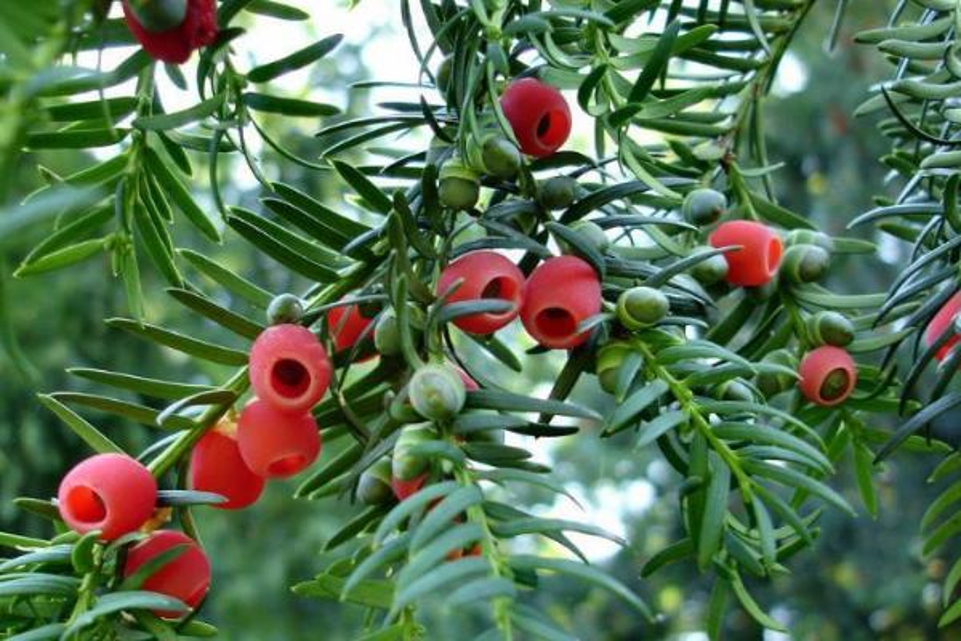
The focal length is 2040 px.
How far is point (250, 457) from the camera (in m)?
0.210
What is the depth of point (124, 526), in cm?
20.7
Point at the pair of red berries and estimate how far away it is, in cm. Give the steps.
Pixel: (125, 513)
Endpoints: (76, 465), (202, 598)
Apparent span = √((202 - 76)² + (598 - 465)²) = 183 px
Actual span ≈ 1.9 cm
Distance from the camera = focal length · actual span / apparent span = 2040 · 1.9 / 183 = 21.2 cm
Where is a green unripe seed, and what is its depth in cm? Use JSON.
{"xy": [436, 391], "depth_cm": 19.1}
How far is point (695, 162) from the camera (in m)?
0.261
